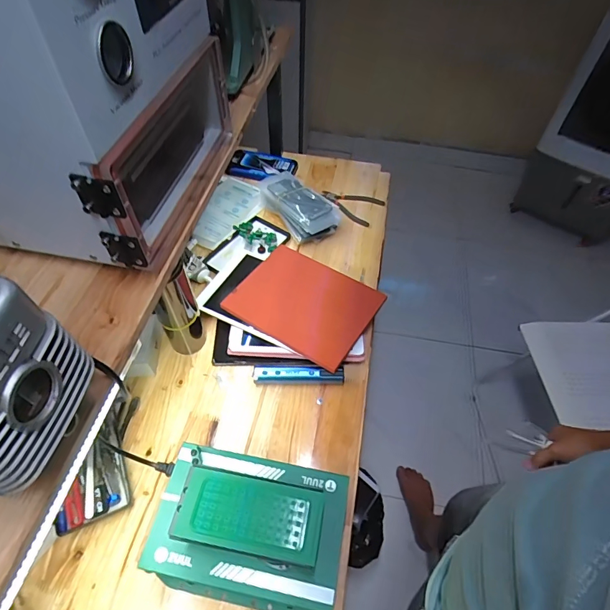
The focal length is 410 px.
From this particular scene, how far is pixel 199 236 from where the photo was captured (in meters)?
0.874

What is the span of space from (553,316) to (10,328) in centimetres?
213.1

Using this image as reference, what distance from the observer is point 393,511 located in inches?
47.48

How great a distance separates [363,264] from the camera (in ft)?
2.796

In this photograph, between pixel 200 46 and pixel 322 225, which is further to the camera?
pixel 322 225

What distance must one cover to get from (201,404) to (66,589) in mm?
285

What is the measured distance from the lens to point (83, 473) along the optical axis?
586 millimetres

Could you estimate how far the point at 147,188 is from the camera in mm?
451

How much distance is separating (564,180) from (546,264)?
444 mm

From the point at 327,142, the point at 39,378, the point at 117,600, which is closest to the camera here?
the point at 39,378

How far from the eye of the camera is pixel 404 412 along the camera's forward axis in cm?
137.2

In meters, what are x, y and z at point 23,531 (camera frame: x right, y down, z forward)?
(-0.211, 0.171, 0.309)

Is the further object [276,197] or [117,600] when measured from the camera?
[276,197]

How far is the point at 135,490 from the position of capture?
591 millimetres

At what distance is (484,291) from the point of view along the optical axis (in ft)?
6.490

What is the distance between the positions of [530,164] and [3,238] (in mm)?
1566

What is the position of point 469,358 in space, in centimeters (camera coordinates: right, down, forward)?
(57.8, 18.7, 144.1)

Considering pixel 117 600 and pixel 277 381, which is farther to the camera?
pixel 277 381

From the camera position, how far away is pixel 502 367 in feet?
4.516

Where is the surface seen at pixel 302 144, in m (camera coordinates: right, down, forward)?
(-0.011, -0.787, 2.009)

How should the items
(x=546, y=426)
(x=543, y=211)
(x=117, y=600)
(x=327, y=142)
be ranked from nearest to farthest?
(x=117, y=600) → (x=546, y=426) → (x=543, y=211) → (x=327, y=142)

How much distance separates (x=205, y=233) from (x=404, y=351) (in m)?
0.893

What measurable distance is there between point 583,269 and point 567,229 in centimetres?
22.3
